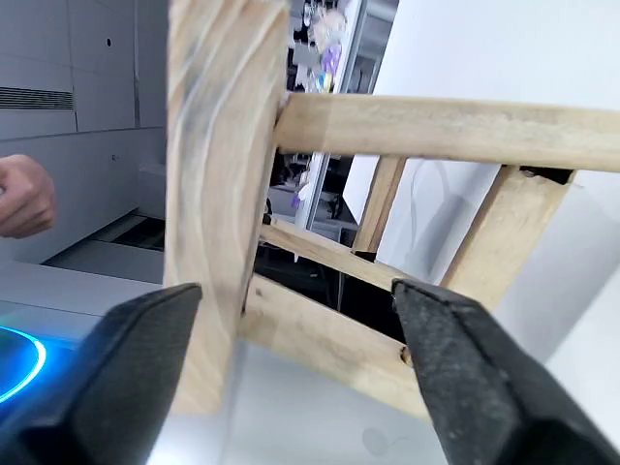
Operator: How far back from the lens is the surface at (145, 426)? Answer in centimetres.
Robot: about 6.8 centimetres
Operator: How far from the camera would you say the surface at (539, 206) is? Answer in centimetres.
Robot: about 11.5 centimetres
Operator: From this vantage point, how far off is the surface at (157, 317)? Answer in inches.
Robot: about 2.9 inches
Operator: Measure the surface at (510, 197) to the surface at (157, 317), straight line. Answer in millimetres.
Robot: about 130 millimetres
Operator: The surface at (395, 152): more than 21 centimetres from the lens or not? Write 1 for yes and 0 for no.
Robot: 0
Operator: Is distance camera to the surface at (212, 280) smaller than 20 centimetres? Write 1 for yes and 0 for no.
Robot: 1
